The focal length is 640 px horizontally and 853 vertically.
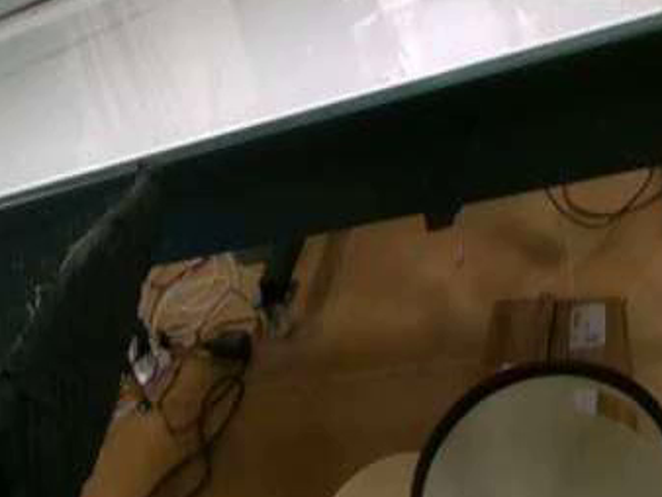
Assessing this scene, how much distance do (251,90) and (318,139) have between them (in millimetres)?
50

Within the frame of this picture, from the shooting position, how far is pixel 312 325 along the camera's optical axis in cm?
158.4

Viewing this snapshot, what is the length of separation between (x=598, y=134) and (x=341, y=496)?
2.242 feet

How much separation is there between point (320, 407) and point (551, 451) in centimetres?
78.7

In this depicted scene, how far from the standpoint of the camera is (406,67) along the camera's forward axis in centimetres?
22.1

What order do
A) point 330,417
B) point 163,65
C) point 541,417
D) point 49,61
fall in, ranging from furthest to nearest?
point 330,417 → point 541,417 → point 49,61 → point 163,65

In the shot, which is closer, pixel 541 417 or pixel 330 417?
pixel 541 417

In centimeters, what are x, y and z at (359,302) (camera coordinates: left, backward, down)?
(-6.8, -157.4, 9.9)

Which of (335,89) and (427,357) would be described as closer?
(335,89)

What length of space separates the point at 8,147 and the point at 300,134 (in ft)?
0.658

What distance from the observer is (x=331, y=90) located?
23.1 centimetres

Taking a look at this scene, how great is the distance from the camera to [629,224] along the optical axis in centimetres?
141.0

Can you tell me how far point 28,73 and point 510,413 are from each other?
48.3 cm

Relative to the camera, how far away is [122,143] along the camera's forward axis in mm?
280

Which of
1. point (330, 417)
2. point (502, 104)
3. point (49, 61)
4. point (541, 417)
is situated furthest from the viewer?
point (330, 417)

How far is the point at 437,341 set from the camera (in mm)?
1379

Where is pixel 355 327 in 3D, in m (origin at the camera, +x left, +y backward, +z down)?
(-0.057, -1.515, 0.141)

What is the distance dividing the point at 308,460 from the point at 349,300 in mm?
396

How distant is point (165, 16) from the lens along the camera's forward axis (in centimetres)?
46.1

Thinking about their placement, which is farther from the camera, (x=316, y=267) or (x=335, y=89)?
(x=316, y=267)

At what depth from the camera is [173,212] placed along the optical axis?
0.870 ft

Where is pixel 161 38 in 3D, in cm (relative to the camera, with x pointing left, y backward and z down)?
(11.0, -41.0, -10.2)

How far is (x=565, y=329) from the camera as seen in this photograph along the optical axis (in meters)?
0.957
